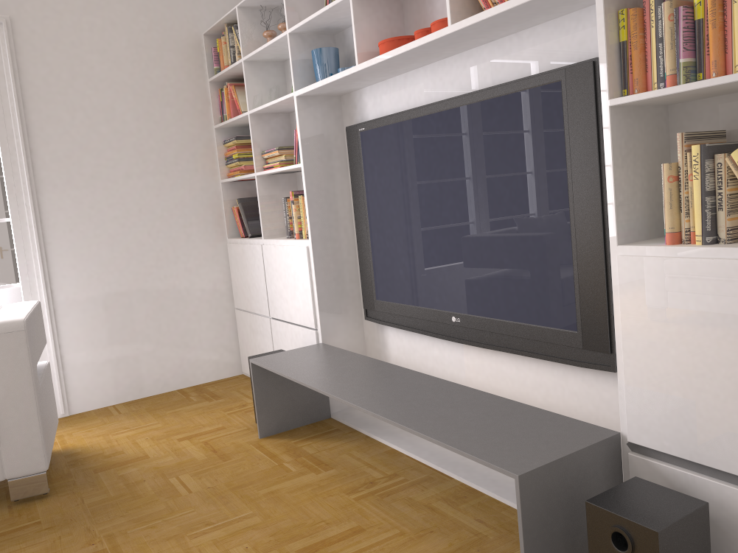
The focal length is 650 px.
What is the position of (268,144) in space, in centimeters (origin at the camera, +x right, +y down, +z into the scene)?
(-64, -85, 418)

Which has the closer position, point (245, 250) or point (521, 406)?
point (521, 406)

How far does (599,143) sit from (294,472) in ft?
6.40

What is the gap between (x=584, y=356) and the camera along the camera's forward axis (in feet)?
7.82

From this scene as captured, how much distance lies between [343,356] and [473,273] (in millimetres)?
881

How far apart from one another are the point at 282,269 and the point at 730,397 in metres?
2.75

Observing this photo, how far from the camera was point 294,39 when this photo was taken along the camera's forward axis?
11.5 ft

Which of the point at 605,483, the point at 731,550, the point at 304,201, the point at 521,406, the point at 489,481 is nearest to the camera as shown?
the point at 731,550

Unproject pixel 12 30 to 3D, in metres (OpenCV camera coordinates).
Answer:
(-2.18, -1.51, 3.98)

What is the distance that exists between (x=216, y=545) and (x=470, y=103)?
6.51 feet

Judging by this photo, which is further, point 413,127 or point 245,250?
point 245,250

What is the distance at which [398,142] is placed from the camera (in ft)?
10.3

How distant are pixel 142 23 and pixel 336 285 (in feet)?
7.55

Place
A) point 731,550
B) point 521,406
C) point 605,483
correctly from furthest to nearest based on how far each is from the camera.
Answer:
point 521,406
point 605,483
point 731,550

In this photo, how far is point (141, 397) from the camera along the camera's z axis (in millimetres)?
4517

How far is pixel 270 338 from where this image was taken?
169 inches

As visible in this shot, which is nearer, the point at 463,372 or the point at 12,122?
the point at 463,372

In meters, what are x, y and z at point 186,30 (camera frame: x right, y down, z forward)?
(-1.27, -1.72, 4.53)

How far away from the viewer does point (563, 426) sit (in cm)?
212

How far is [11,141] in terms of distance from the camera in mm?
4013

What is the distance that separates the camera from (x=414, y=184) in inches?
121

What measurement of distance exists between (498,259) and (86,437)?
2.64 m

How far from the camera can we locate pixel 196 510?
9.03ft
